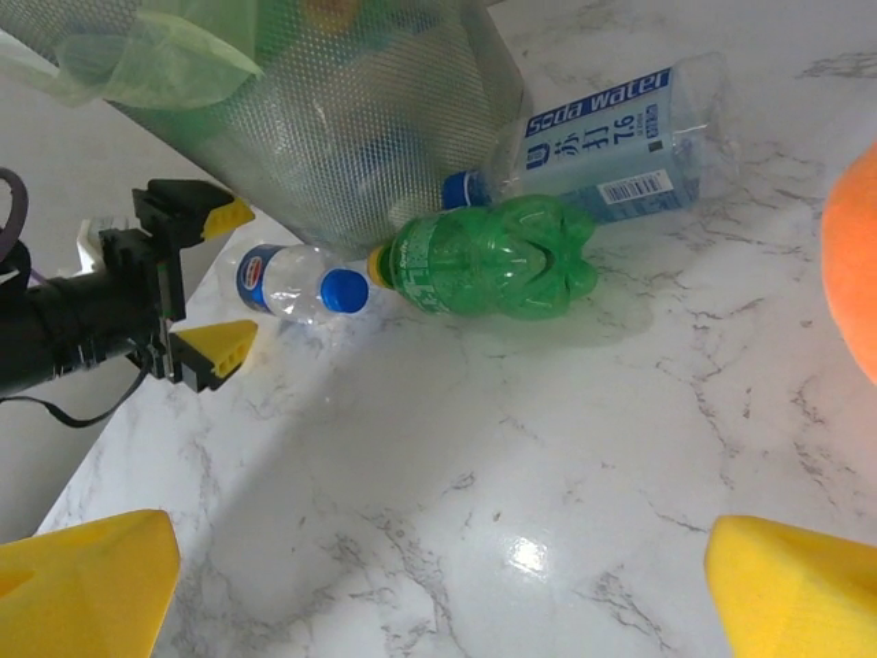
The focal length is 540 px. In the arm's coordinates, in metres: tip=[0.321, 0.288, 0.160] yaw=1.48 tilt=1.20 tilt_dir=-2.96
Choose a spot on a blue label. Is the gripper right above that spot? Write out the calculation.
Blue label: at (254, 263)
Going straight down, the gripper lands at: (679, 655)
Error right in the picture ≈ -0.227 m
Error up in the picture ≈ 0.268 m
Picture right, in the arm's axes = (cos(yaw), sin(yaw)) = (cos(1.48), sin(1.48)) = (0.091, 0.996)
Picture up, in the arm's axes = (-sin(yaw), cos(yaw)) = (-0.996, 0.091)
Move = error right × picture right + error up × picture up = -0.227 × (0.091, 0.996) + 0.268 × (-0.996, 0.091) = (-0.288, -0.202) m
New position = tip + move = (0.321, 0.288) + (-0.288, -0.202) = (0.033, 0.086) m
Distance to move = √((-0.288)² + (-0.202)²) = 0.352 m
Lined up (within 0.02 m)? 0.352 ≥ 0.02, so no
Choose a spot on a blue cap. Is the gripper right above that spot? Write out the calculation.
Blue cap: at (346, 287)
Going straight down, the gripper lands at: (679, 655)
Error right in the picture ≈ -0.151 m
Error up in the picture ≈ 0.224 m
Picture right, in the arm's axes = (cos(yaw), sin(yaw)) = (cos(1.48), sin(1.48)) = (0.091, 0.996)
Picture up, in the arm's axes = (-sin(yaw), cos(yaw)) = (-0.996, 0.091)
Move = error right × picture right + error up × picture up = -0.151 × (0.091, 0.996) + 0.224 × (-0.996, 0.091) = (-0.237, -0.130) m
New position = tip + move = (0.321, 0.288) + (-0.237, -0.130) = (0.084, 0.158) m
Distance to move = √((-0.237)² + (-0.130)²) = 0.270 m
Lined up (within 0.02 m)? 0.270 ≥ 0.02, so no
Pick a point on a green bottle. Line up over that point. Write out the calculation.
Green bottle: at (507, 259)
Going straight down, the gripper lands at: (679, 655)
Error right in the picture ≈ -0.021 m
Error up in the picture ≈ 0.156 m
Picture right, in the arm's axes = (cos(yaw), sin(yaw)) = (cos(1.48), sin(1.48)) = (0.091, 0.996)
Picture up, in the arm's axes = (-sin(yaw), cos(yaw)) = (-0.996, 0.091)
Move = error right × picture right + error up × picture up = -0.021 × (0.091, 0.996) + 0.156 × (-0.996, 0.091) = (-0.157, -0.007) m
New position = tip + move = (0.321, 0.288) + (-0.157, -0.007) = (0.164, 0.281) m
Distance to move = √((-0.157)² + (-0.007)²) = 0.157 m
Lined up before moving (within 0.02 m)? 0.157 ≥ 0.02, so no
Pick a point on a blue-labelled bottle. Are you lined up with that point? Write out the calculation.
Blue-labelled bottle: at (644, 147)
Going straight down, the gripper lands at: (679, 655)
Error right in the picture ≈ 0.051 m, ignoring height (the point only appears left of the landing spot because of the viewpoint)
Error up in the picture ≈ 0.188 m
Picture right, in the arm's axes = (cos(yaw), sin(yaw)) = (cos(1.48), sin(1.48)) = (0.091, 0.996)
Picture up, in the arm's axes = (-sin(yaw), cos(yaw)) = (-0.996, 0.091)
Move = error right × picture right + error up × picture up = 0.051 × (0.091, 0.996) + 0.188 × (-0.996, 0.091) = (-0.183, 0.068) m
New position = tip + move = (0.321, 0.288) + (-0.183, 0.068) = (0.138, 0.356) m
Distance to move = √((-0.183)² + 0.068²) = 0.195 m
Lined up (within 0.02 m)? 0.195 ≥ 0.02, so no
